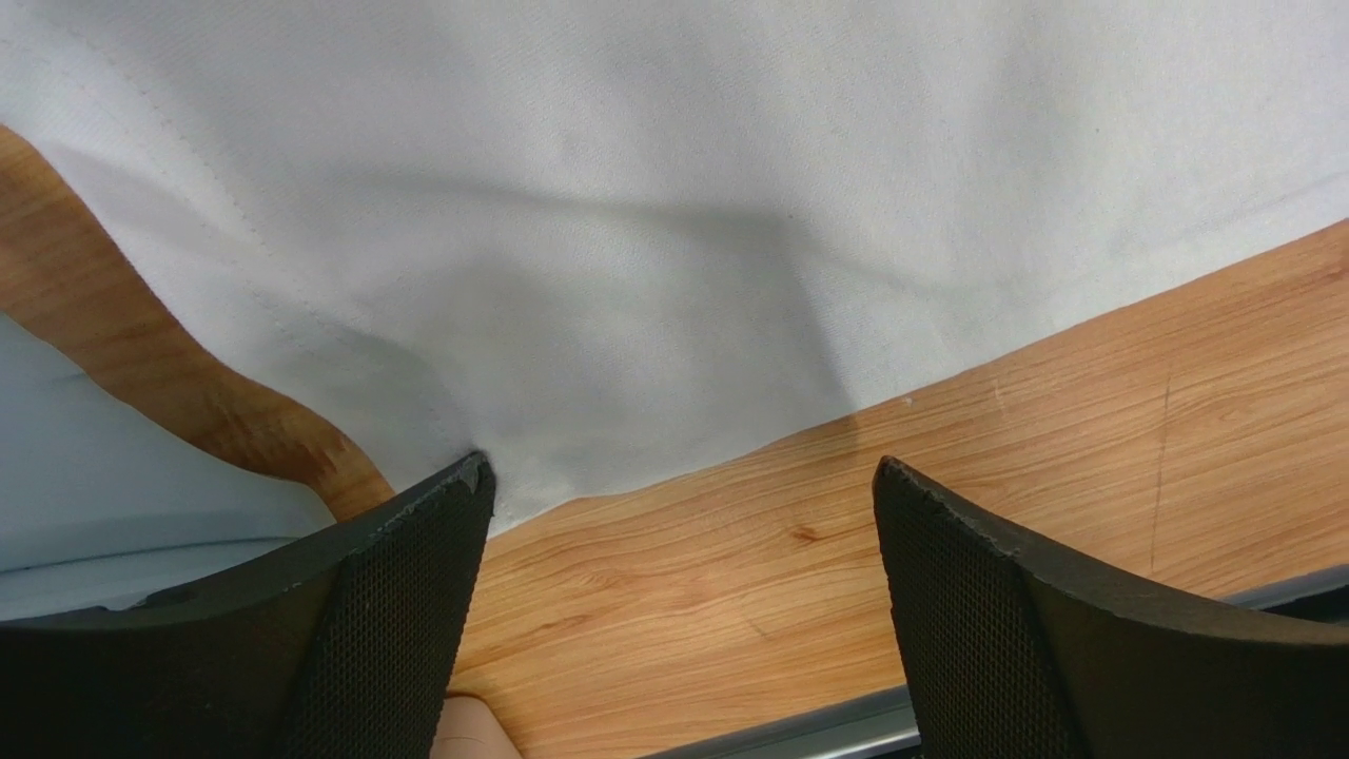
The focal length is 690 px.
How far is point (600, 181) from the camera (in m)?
0.116
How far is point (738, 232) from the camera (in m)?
0.123
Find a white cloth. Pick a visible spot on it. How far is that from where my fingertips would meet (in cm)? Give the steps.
Where the fingertips would meet: pixel (680, 473), depth ≈ 14.9 cm
White cloth: pixel (587, 235), depth ≈ 12.2 cm
Forward = object depth − fingertip depth = 12.2 − 14.9 = -2.7 cm
Right of the fingertips ≈ -1.6 cm
Down from the fingertips ≈ -4.6 cm
Distance = √(forward² + right² + down²) = √((-2.7)² + (-1.6)² + (-4.6)²) = 5.6 cm
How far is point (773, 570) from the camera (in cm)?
18.3
